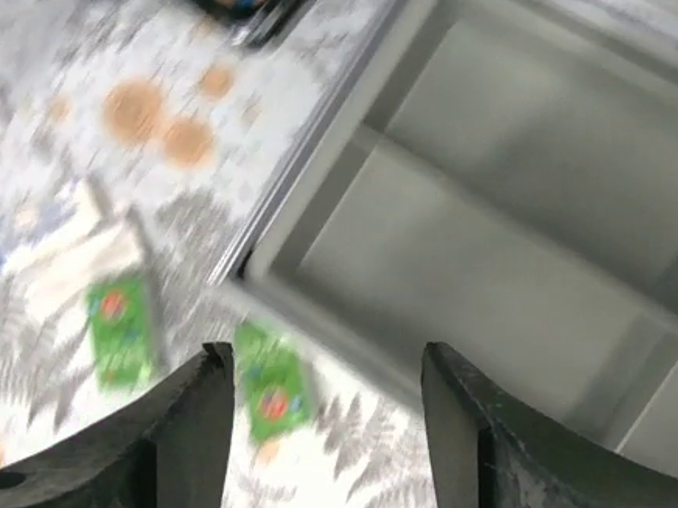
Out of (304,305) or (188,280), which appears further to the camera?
(188,280)

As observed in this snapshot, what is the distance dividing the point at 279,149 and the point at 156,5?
0.398ft

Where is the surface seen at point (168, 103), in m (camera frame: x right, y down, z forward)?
(-0.101, -0.089, 0.400)

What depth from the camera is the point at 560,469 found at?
7.7 centimetres

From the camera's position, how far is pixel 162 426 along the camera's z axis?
9.3 cm

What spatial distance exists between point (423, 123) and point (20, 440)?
310 millimetres

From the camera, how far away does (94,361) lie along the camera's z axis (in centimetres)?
39.7

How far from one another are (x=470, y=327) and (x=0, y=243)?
0.300 meters

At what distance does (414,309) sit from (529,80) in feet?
0.336

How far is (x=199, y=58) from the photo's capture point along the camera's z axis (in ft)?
1.308

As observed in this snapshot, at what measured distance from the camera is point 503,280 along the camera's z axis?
10.69 inches

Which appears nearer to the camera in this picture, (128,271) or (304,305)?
(304,305)

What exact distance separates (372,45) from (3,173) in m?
0.280

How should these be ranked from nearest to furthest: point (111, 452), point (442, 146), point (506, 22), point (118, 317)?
point (111, 452) < point (506, 22) < point (442, 146) < point (118, 317)

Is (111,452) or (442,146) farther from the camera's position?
(442,146)

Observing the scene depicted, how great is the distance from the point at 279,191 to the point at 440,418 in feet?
0.493

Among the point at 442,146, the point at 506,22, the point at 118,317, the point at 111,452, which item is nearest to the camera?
the point at 111,452

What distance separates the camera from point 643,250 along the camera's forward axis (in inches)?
10.00

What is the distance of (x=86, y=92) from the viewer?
414mm

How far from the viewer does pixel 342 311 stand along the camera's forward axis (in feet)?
0.916

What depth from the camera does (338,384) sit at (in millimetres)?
364

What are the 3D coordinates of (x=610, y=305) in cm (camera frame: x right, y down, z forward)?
(10.5, 2.0, 26.2)

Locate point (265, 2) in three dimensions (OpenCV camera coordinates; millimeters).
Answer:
(-39, -133, 359)
